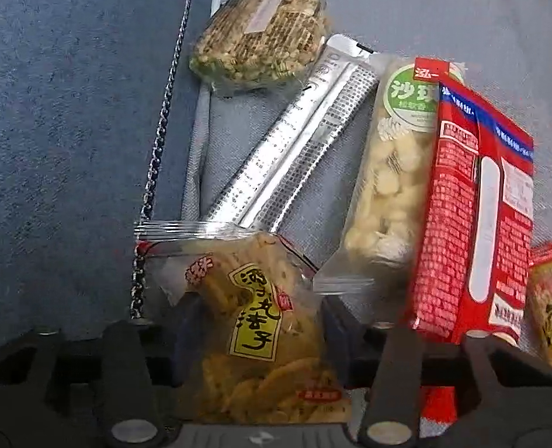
(1) What is the distance between the camera and the point at 463,351 in cm? Use a full sentence.
Solution: The point at 463,351 sits 8.8 cm from the camera.
(2) How far is the point at 18,281 from where the picture was taken in cm? Use a full sentence.
Solution: In this image, the depth of the point at 18,281 is roughly 10.4 cm.
(3) How far away from the viewer does the point at 143,252 sit in cm? Use a full sentence.
Solution: The camera sees the point at 143,252 at a depth of 16.8 cm.
